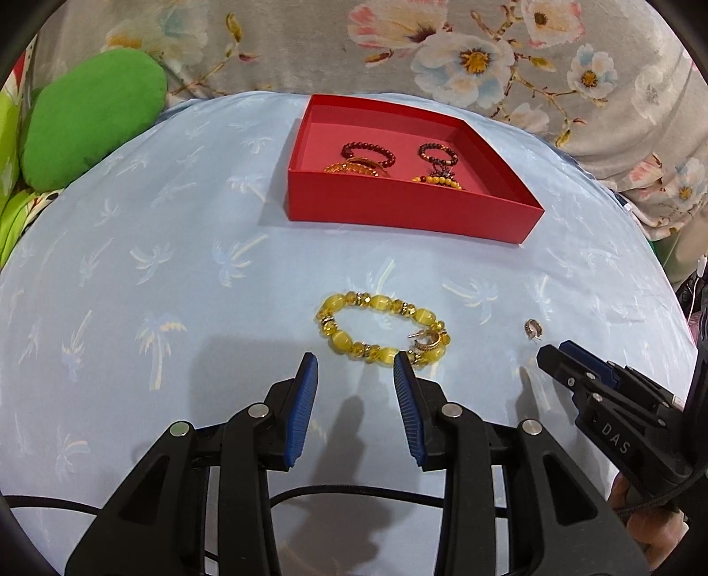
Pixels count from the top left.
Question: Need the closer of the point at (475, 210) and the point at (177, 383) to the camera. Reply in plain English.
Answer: For the point at (475, 210) versus the point at (177, 383), closer to the camera is the point at (177, 383).

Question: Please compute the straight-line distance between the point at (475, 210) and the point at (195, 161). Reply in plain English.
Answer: Between the point at (475, 210) and the point at (195, 161), the distance is 307 mm.

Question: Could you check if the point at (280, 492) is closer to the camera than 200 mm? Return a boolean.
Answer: True

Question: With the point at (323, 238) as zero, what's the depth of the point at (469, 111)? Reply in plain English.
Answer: The extra depth of the point at (469, 111) over the point at (323, 238) is 265 mm.

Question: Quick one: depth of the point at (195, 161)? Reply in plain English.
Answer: The distance from the camera to the point at (195, 161) comes out to 258 mm.

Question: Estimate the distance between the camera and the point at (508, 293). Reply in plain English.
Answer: In camera coordinates, the point at (508, 293) has a depth of 207 mm.

